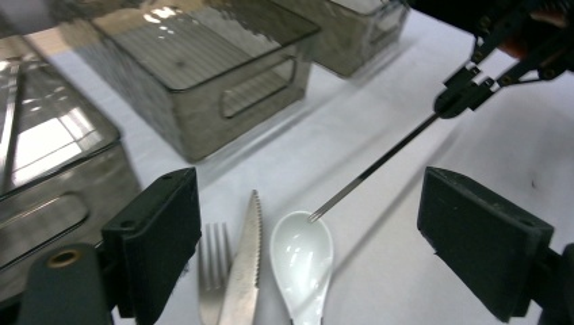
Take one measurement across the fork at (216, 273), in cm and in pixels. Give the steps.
True size ≈ 1.8 cm
Edges: (199, 273), (228, 273)
Size in pixels = 228 - 199 = 29 px
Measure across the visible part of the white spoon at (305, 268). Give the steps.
True size ≈ 4.0 cm
Edges: (272, 268), (330, 268)
Size in pixels = 330 - 272 = 58 px
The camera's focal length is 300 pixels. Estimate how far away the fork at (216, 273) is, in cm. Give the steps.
Depth = focal length * true size / size in pixels = 300 * 1.8 / 29 = 18.6 cm
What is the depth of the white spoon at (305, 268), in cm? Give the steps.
Depth = focal length * true size / size in pixels = 300 * 4.0 / 58 = 20.7 cm
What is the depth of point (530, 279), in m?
0.064
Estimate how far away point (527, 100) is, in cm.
36.6
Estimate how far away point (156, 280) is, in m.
0.069
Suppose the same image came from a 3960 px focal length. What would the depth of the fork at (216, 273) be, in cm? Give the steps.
Depth = focal length * true size / size in pixels = 3960 * 1.8 / 29 = 245.8 cm
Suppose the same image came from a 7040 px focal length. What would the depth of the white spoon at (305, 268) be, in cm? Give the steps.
Depth = focal length * true size / size in pixels = 7040 * 4.0 / 58 = 485.5 cm
